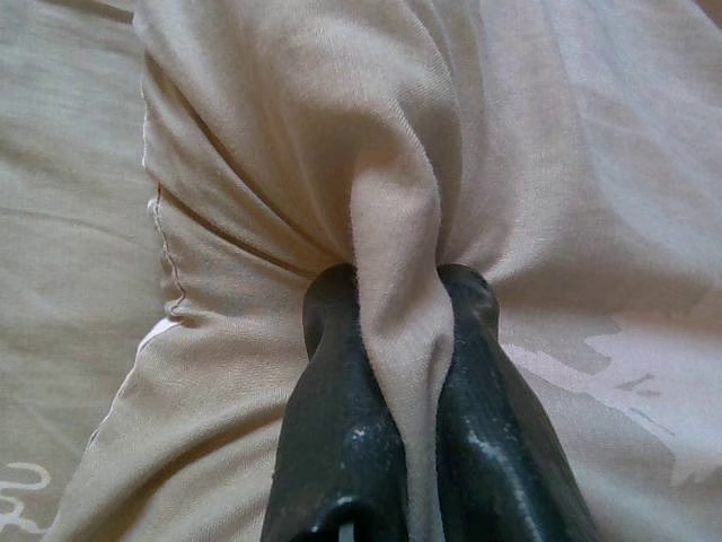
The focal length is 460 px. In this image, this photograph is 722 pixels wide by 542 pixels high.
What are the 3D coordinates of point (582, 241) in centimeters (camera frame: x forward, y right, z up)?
(10.5, 4.9, 0.7)

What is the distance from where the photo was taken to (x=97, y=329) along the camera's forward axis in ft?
0.410

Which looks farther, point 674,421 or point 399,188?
point 674,421

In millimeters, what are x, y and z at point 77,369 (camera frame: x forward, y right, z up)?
(121, -79, -26)

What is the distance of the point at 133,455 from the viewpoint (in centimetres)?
9.8

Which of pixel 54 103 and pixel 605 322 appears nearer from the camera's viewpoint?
pixel 605 322

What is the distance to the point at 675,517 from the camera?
0.097 meters

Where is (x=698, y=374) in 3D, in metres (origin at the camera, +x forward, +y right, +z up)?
(0.117, 0.085, -0.026)

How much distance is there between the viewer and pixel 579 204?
10.4 cm

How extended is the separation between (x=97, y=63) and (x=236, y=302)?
0.409 feet

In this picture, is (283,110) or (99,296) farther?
(99,296)

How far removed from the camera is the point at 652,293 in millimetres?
118

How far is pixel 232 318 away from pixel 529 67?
9.5 centimetres

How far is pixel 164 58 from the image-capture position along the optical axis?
0.095m

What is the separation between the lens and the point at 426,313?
64mm

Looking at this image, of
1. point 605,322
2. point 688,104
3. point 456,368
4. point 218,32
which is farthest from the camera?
point 688,104

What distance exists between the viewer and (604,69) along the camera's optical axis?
13.8cm

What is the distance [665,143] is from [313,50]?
12.2 cm

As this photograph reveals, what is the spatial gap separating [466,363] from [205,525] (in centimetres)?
6.7

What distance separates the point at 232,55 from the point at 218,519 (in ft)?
0.301

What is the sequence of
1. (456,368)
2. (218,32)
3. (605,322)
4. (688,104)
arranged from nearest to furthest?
1. (456,368)
2. (218,32)
3. (605,322)
4. (688,104)

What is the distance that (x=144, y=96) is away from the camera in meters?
0.106

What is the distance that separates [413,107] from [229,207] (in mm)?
55
